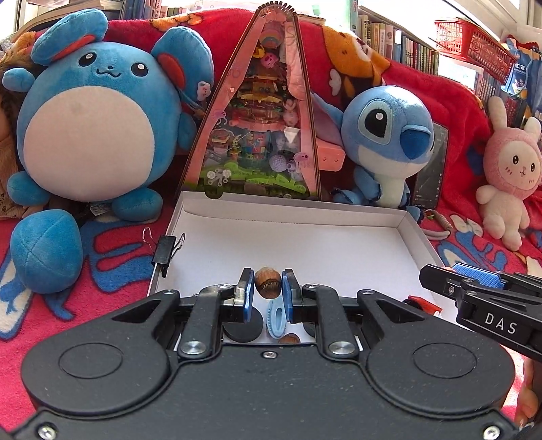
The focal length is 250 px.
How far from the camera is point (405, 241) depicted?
0.312 m

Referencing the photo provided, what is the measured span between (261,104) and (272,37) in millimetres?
76

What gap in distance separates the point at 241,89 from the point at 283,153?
86mm

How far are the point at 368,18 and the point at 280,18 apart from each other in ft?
0.891

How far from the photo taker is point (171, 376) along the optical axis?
4.8 cm

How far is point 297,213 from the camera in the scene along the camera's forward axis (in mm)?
300

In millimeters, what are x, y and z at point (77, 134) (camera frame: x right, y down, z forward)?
(-173, -71, 171)

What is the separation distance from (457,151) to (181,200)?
49.7 cm

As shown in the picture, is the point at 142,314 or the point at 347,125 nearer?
the point at 142,314

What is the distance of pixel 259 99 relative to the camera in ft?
0.814

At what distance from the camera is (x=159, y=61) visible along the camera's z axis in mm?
218

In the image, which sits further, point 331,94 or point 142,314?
point 331,94

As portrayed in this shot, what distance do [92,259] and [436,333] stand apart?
0.909ft

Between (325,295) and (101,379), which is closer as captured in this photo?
(101,379)

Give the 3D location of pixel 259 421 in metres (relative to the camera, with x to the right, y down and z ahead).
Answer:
(-0.002, 0.040, 0.037)

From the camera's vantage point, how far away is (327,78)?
0.322 meters

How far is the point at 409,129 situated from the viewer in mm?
251

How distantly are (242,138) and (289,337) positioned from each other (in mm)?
208

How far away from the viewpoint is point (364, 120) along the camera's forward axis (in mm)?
272

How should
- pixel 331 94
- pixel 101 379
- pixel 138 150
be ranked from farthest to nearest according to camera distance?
pixel 331 94
pixel 138 150
pixel 101 379

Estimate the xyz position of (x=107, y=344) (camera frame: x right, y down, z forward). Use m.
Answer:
(-0.045, 0.037, 0.053)

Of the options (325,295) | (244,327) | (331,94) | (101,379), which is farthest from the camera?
(331,94)

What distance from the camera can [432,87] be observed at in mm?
345
